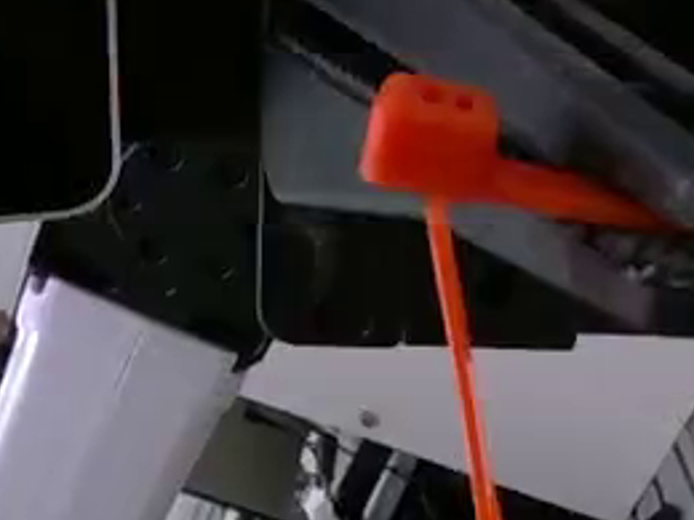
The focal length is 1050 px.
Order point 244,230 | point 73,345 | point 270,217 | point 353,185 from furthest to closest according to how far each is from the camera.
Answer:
point 73,345 → point 244,230 → point 270,217 → point 353,185

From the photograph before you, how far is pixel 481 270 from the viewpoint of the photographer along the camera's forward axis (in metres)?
0.15

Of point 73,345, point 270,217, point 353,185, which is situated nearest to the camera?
point 353,185

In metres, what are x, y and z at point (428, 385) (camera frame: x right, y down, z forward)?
(0.071, 0.107, 0.891)

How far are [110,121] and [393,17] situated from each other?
0.05m

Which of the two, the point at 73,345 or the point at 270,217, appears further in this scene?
the point at 73,345

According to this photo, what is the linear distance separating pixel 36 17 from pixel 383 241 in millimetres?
50

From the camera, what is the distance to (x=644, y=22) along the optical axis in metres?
0.12

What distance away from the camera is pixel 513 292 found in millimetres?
155

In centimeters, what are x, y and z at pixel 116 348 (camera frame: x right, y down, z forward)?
(-5.6, 2.2, 26.8)

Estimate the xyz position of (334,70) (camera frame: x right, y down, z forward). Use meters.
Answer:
(-0.001, -0.019, 0.110)

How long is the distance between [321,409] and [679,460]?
31.5 cm

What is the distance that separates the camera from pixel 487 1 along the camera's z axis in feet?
0.27

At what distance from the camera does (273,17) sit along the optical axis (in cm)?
12.7

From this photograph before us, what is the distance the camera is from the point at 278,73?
0.411ft

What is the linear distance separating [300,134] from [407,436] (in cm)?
80.9

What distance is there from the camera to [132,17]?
14.4 cm

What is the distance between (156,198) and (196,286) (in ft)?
0.09

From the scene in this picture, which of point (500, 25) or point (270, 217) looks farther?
point (270, 217)

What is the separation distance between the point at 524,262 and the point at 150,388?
209mm

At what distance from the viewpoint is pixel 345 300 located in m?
0.14

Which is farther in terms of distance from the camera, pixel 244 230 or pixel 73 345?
pixel 73 345

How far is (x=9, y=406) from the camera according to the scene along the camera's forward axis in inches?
11.40
